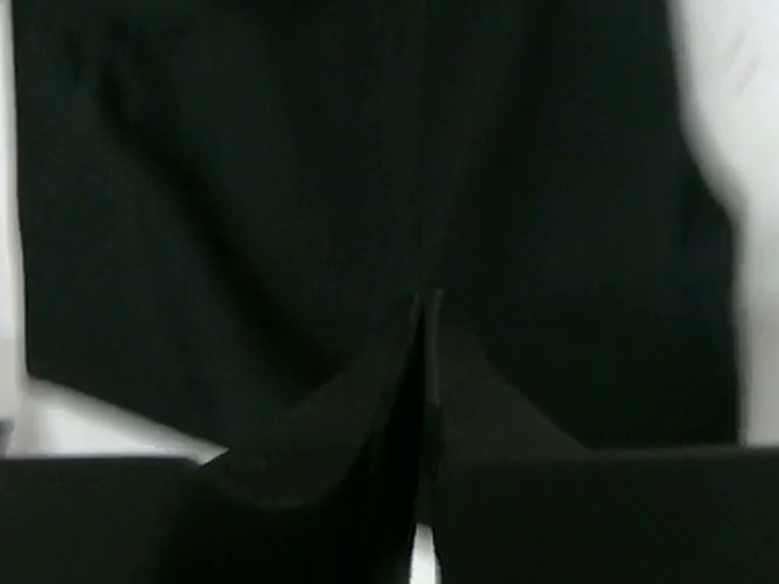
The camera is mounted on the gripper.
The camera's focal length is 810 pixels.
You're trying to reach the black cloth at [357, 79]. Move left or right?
left

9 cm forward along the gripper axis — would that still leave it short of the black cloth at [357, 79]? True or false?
true

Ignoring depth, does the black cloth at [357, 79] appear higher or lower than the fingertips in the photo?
higher

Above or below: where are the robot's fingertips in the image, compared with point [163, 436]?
above

